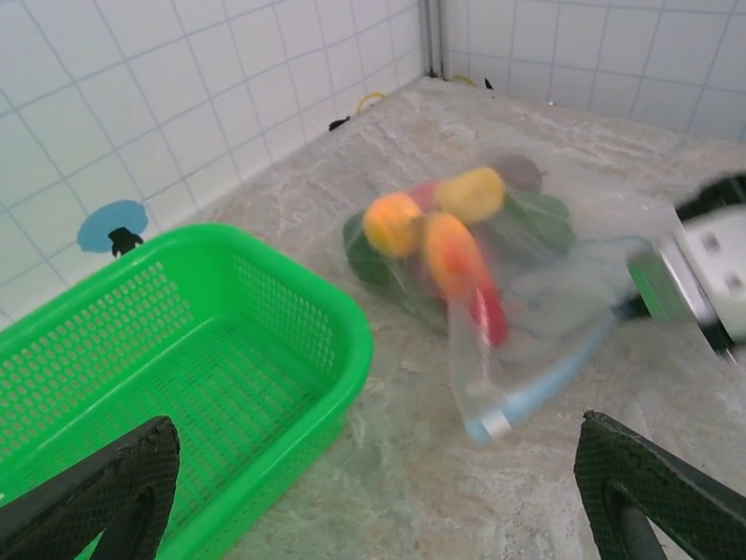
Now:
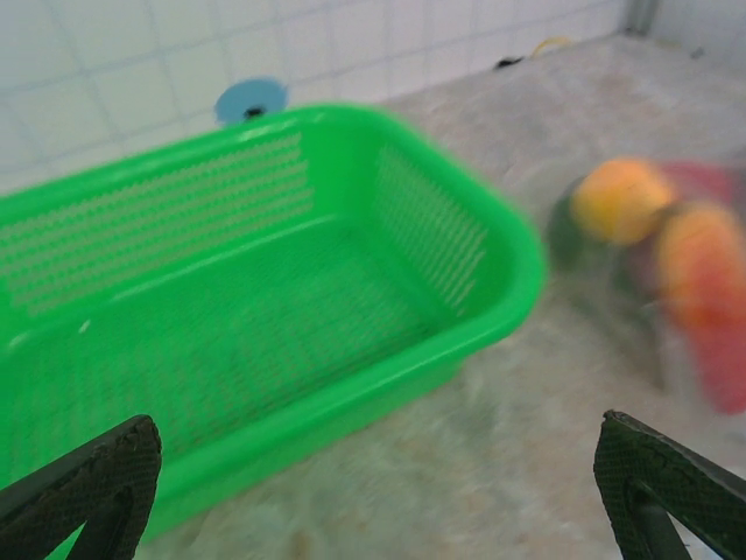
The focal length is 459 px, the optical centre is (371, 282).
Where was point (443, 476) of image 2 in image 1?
[350, 516]
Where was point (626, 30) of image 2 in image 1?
[427, 74]
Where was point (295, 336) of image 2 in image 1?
[204, 438]
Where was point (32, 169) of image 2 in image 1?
out of view
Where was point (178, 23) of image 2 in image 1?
[19, 179]
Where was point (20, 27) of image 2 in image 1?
out of view
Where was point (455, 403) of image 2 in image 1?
[348, 451]
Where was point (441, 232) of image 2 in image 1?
[299, 317]
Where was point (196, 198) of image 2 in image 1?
[81, 345]
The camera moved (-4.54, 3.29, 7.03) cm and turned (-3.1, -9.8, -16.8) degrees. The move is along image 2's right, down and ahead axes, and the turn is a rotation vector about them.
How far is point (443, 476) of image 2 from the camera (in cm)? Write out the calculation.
Same point in image 1: (350, 516)
Lens distortion: small
With the camera's turn undone = (350, 516) rotated by (3.1, 9.8, 16.8) degrees = (366, 480)
Parallax in x = 366 - 443 = -77 px
Pixels from centre = 366 - 371 = -5 px
Depth = (focal length × move right - pixels from centre × move ahead) / parallax = (459 × (-4.54) - (-5) × 7.03) / (-77) = (-2083.86 - (-35.15)) / (-77) = -2048.71 / (-77) = 26.6 cm
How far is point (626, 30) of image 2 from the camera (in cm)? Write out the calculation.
Same point in image 1: (427, 74)
Lens distortion: small
With the camera's turn undone = (427, 74) rotated by (3.1, 9.8, 16.8) degrees = (578, 72)
Parallax in x = 578 - 626 = -48 px
Pixels from centre = 578 - 371 = 207 px
Depth = (focal length × move right - pixels from centre × move ahead) / parallax = (459 × (-4.54) - 207 × 7.03) / (-48) = (-2083.86 - 1455.21) / (-48) = -3539.07 / (-48) = 73.7 cm
